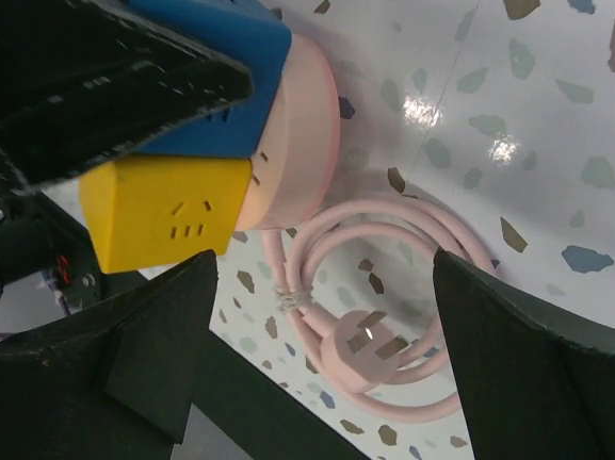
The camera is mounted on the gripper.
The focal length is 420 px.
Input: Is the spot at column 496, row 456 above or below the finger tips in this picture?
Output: In the picture, the spot at column 496, row 456 is below the finger tips.
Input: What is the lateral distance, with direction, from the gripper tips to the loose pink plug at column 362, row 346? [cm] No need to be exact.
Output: The off-center distance of the loose pink plug at column 362, row 346 from the gripper centerline is 2 centimeters to the right.
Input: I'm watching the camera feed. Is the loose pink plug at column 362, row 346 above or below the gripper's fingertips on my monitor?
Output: The loose pink plug at column 362, row 346 appears below the gripper's fingertips in the frame.
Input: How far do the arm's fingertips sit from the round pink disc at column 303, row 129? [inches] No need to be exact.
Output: From the fingertips, the distance to the round pink disc at column 303, row 129 comes to 2 inches.
